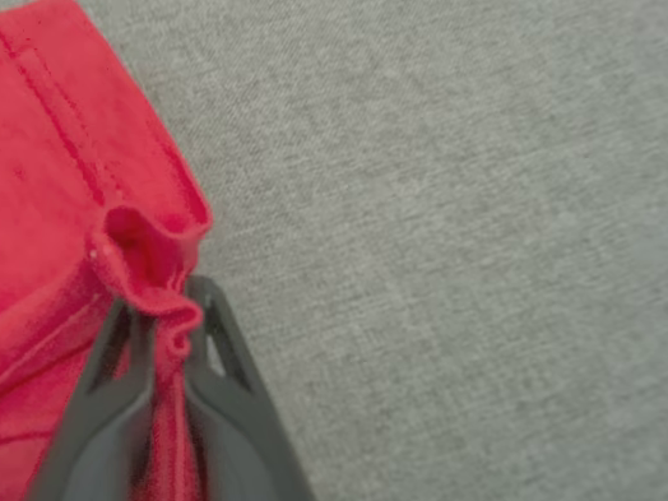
sensor-to-pixel (629, 422) distance	127 mm
closer to camera (pixel (120, 343) vs pixel (275, 319))	pixel (120, 343)
depth at the red hem located at (145, 250)	106 mm
